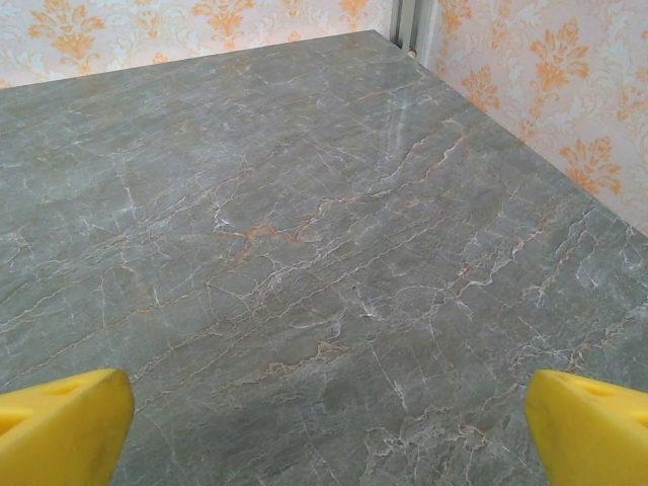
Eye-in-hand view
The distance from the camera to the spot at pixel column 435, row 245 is 22.2 cm.
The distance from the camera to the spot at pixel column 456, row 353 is 17.7 cm.
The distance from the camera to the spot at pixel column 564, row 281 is 20.4 cm.
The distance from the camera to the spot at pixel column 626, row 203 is 30.0 cm.
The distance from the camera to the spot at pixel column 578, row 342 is 18.0 cm.
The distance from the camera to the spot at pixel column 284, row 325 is 18.7 cm.
